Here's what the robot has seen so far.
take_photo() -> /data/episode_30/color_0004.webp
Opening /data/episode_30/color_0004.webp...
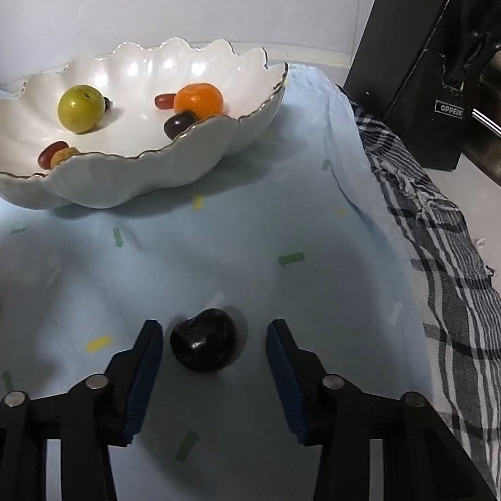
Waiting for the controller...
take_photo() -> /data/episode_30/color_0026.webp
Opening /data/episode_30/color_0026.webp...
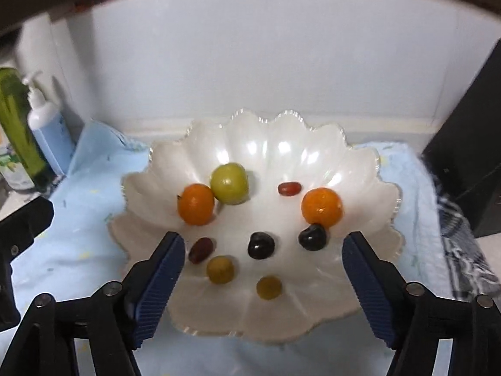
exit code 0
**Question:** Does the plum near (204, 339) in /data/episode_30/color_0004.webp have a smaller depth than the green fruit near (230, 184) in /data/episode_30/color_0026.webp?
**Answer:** yes

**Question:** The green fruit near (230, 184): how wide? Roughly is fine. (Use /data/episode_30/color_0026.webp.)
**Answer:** about 0.04 m

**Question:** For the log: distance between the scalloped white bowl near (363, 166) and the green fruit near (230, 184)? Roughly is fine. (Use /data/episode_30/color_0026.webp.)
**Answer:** about 0.15 m

